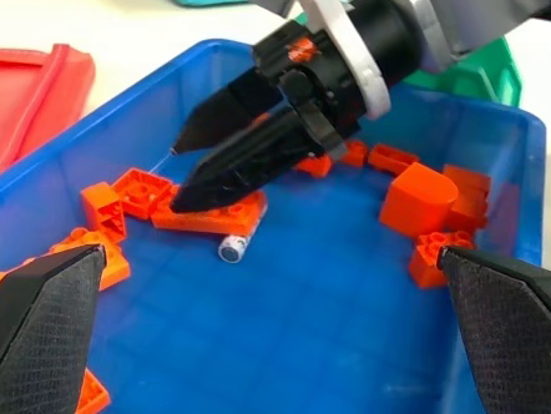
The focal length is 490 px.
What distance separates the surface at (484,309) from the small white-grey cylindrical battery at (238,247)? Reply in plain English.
It comes to 181 millimeters.
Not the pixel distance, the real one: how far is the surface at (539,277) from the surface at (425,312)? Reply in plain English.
It comes to 184 millimeters.
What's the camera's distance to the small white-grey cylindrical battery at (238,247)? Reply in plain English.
Roughly 261 millimeters from the viewpoint.
